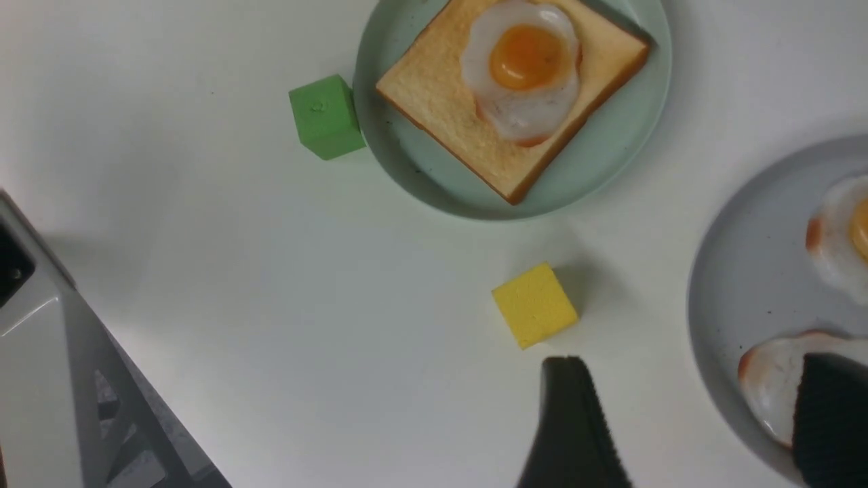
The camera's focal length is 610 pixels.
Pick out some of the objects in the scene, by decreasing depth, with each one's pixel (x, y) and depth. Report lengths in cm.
1. toast slice: [426, 85], 37.5 cm
2. green cube: [325, 116], 37.0 cm
3. light green plate: [615, 133], 36.1 cm
4. fried egg: [519, 60], 35.1 cm
5. gray plate: [753, 280], 32.9 cm
6. yellow cube: [536, 307], 32.3 cm
7. fried egg: [770, 374], 31.6 cm

